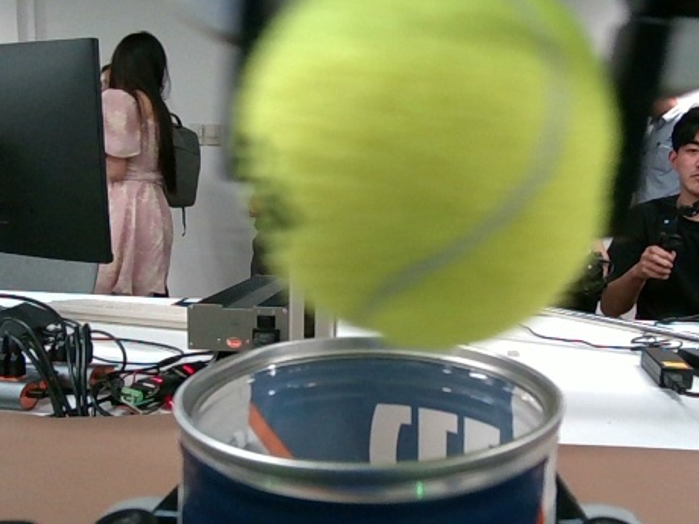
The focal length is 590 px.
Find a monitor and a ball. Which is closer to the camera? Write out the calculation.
Monitor: at (22, 148), depth: about 84.9 cm
Ball: at (424, 138), depth: about 11.0 cm
Compare the depths: 11.0 < 84.9
Answer: ball
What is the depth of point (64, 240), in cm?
85.3
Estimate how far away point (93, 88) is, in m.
0.789
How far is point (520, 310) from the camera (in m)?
0.125
